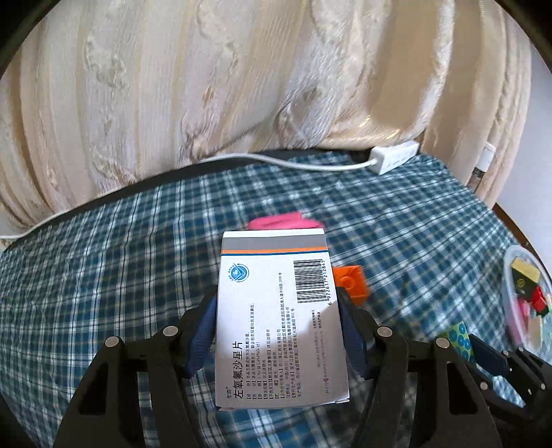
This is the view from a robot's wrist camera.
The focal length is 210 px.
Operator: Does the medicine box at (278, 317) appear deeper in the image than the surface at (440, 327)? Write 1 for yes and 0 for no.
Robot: 0
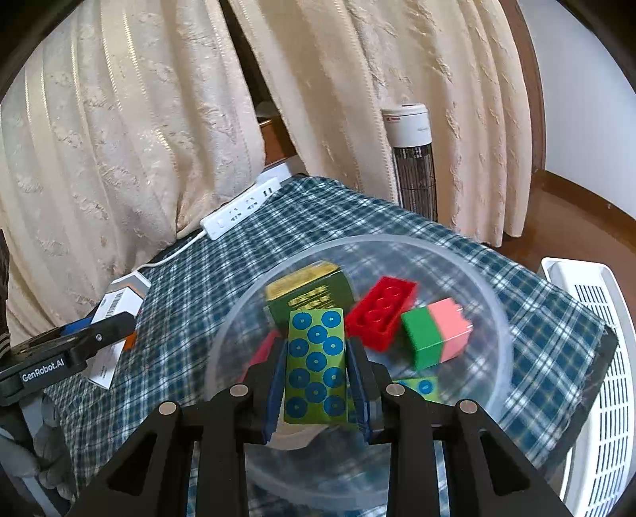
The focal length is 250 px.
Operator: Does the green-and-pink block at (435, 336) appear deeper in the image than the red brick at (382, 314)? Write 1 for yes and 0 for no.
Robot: 0
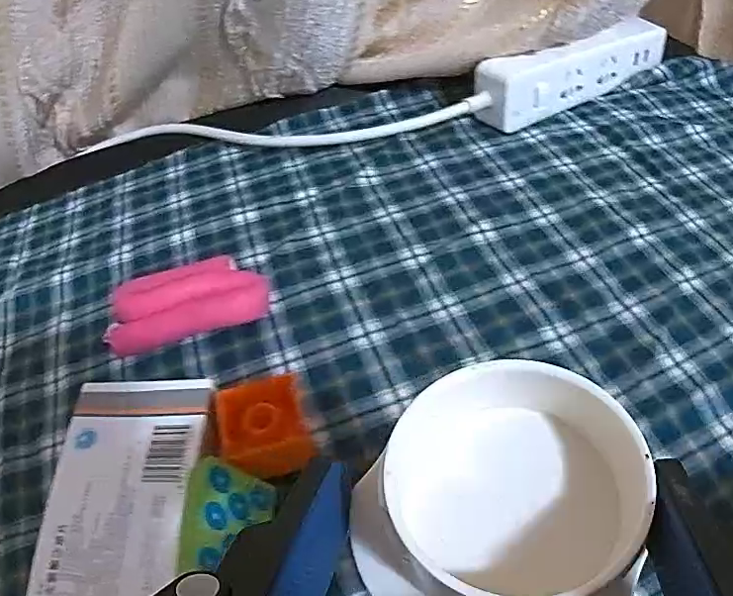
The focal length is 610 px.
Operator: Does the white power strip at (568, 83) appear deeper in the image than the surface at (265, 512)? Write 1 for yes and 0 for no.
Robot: 1
